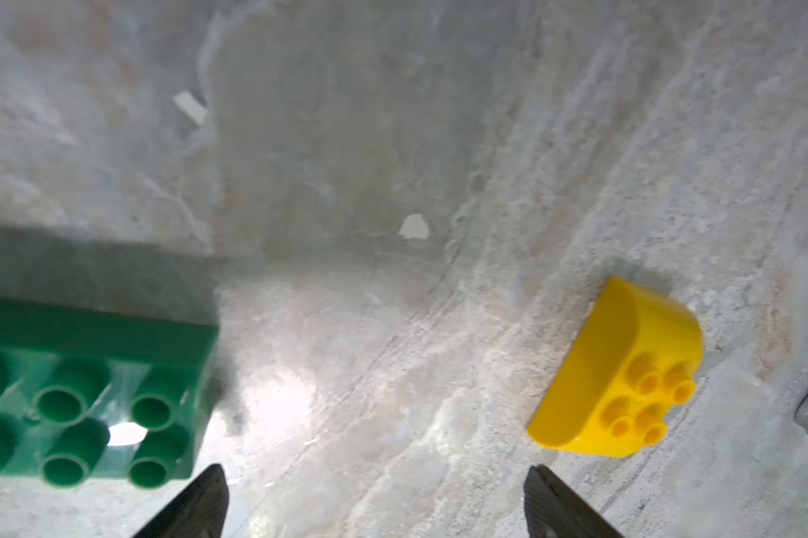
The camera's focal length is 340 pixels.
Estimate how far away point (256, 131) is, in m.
0.08
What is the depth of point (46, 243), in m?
0.08
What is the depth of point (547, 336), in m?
0.12
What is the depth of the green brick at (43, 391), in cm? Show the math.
True size ≈ 4.2 cm
Opposite edges: (33, 476), (54, 306)
Size in the image = √((54 - 33)² + (476 - 306)²) = 171 px
Depth = focal length · true size / size in the image = 340 · 4.2 / 171 = 8.4 cm
